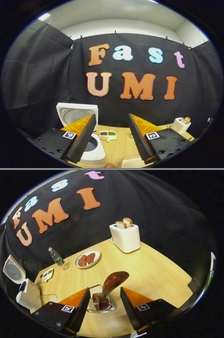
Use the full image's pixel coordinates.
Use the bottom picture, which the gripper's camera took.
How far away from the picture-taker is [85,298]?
0.10m

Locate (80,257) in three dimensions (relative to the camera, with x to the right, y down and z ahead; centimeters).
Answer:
(-23.0, 3.4, 52.1)

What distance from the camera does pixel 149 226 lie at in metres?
0.71

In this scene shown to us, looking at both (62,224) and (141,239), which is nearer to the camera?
(62,224)

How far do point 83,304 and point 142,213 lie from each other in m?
0.94

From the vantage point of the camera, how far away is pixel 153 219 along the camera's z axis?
1.994ft

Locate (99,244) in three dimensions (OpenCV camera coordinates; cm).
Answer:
(-11.4, -9.5, 66.8)

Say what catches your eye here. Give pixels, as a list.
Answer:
- brown scoop (99, 300)

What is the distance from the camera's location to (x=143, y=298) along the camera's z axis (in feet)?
0.30

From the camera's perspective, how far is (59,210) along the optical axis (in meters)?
0.44

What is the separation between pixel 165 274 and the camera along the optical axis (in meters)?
0.25

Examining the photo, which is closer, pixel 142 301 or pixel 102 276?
pixel 142 301

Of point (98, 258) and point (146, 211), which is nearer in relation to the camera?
point (98, 258)

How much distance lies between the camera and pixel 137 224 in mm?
751

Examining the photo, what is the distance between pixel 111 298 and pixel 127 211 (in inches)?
32.12

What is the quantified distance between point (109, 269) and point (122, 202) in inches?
28.20

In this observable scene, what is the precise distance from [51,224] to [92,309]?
0.81 m

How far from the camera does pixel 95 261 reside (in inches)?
16.97
